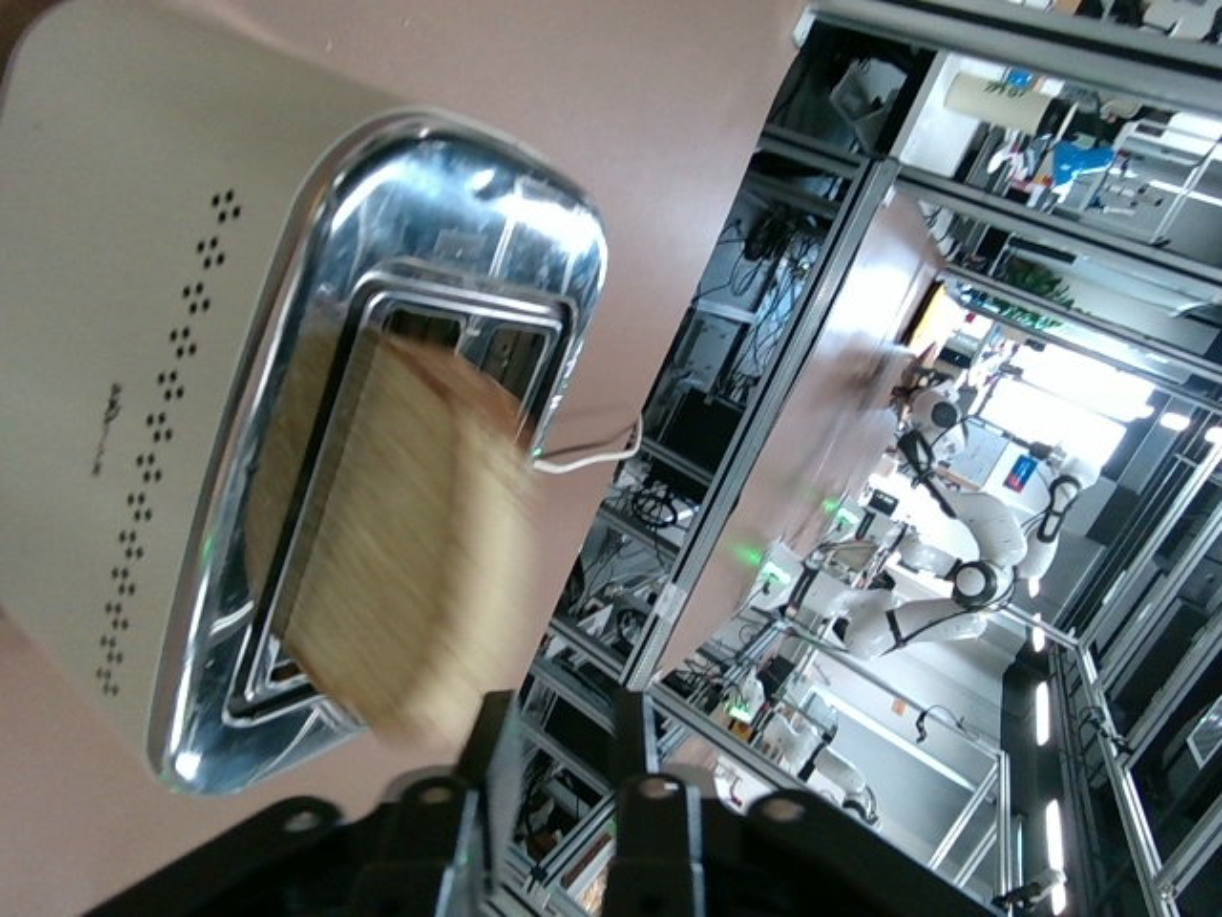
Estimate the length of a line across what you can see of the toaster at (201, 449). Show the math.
Actual span ≈ 20.7 cm
Opposite edges: (101, 710), (344, 81)
Apparent span = √((344 − 101)² + (710 − 81)²) = 674 px
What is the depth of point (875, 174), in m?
1.300
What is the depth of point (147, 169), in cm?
20.6
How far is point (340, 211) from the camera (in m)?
0.186
